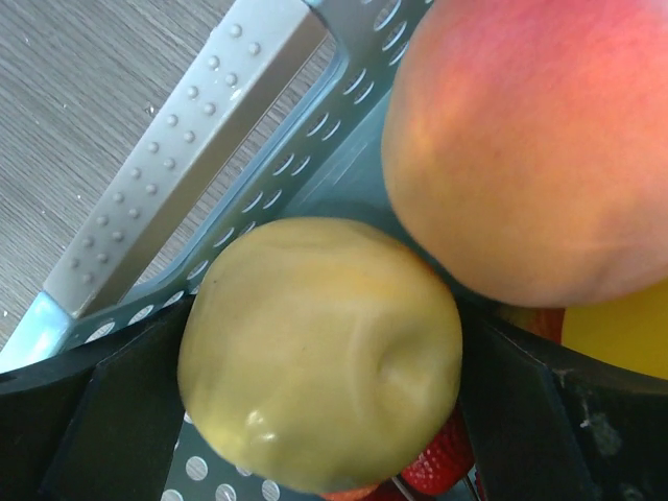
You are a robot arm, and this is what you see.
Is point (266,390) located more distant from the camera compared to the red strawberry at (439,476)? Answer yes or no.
no
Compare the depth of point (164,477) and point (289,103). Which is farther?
point (289,103)
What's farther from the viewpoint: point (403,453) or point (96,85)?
point (96,85)
